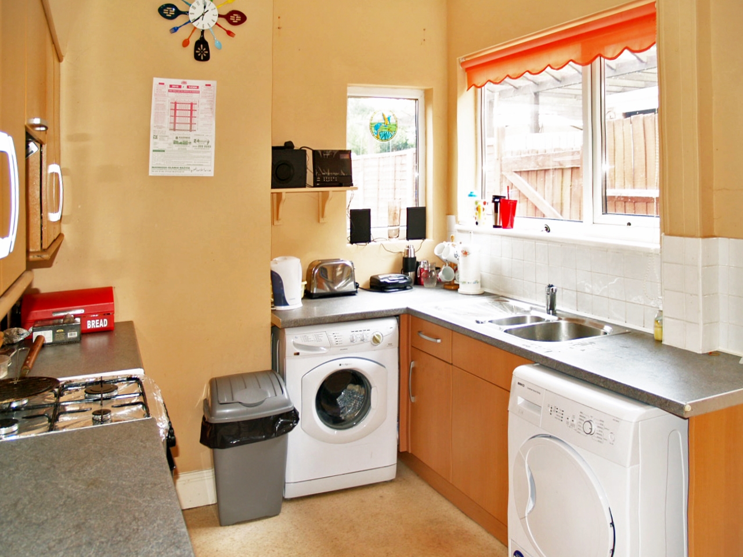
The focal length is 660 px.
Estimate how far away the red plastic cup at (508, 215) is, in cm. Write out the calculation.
Opposite edges: (509, 199), (505, 228)
Real size ≈ 16.5 cm
Apparent size = √((509 - 505)² + (228 - 199)²) = 29 px
Depth = focal length × real size / apparent size = 660 × 16.5 / 29 = 375.5 cm
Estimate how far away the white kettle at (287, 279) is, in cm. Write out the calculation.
Opposite edges: (285, 256), (289, 309)
Real size ≈ 26.9 cm
Apparent size = √((289 - 285)² + (309 - 256)²) = 53 px
Depth = focal length × real size / apparent size = 660 × 26.9 / 53 = 335.0 cm
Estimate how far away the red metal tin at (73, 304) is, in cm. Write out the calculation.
Opposite edges: (21, 316), (114, 308)
Real size ≈ 36.9 cm
Apparent size = √((114 - 21)² + (316 - 308)²) = 93 px
Depth = focal length × real size / apparent size = 660 × 36.9 / 93 = 261.9 cm
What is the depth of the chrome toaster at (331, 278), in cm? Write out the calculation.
Opposite edges: (306, 284), (357, 284)
Real size ≈ 28.1 cm
Apparent size = 357 - 306 = 51 px
Depth = focal length × real size / apparent size = 660 × 28.1 / 51 = 363.6 cm
